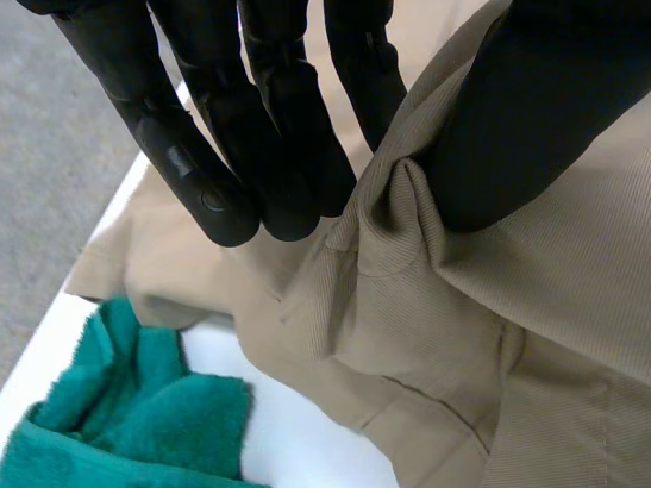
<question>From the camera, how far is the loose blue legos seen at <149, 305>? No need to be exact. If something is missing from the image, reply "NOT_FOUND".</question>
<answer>NOT_FOUND</answer>
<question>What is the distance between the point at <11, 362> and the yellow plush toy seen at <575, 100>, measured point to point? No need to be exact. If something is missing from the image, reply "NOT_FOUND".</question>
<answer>NOT_FOUND</answer>
